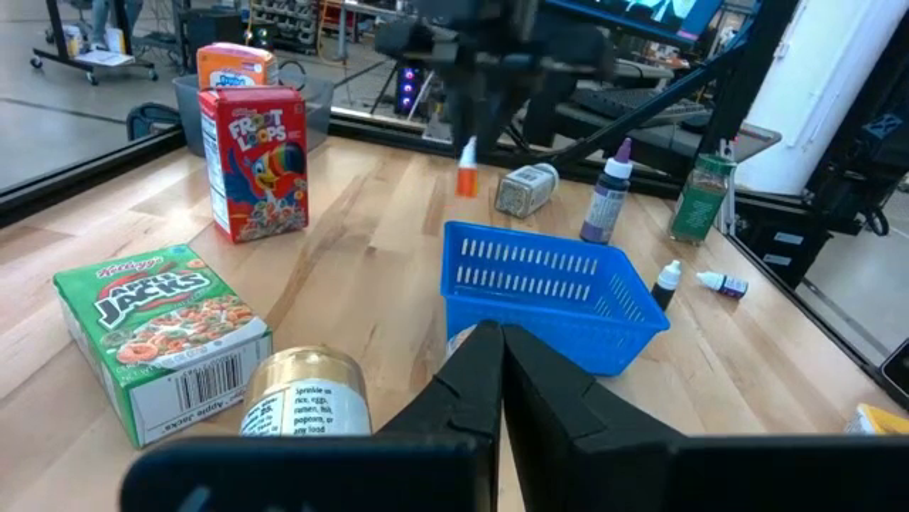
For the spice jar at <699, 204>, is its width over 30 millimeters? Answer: Yes
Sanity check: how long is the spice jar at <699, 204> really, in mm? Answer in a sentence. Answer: At full length, the spice jar at <699, 204> measures close to 120 millimeters.
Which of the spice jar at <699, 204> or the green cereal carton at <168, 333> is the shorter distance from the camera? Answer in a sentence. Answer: In this photo, of the spice jar at <699, 204> and the green cereal carton at <168, 333>, the one closer to the camera is the green cereal carton.
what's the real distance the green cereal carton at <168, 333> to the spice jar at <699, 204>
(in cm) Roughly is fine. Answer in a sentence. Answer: Measured point to point, the green cereal carton at <168, 333> and the spice jar at <699, 204> are 61 centimeters apart.
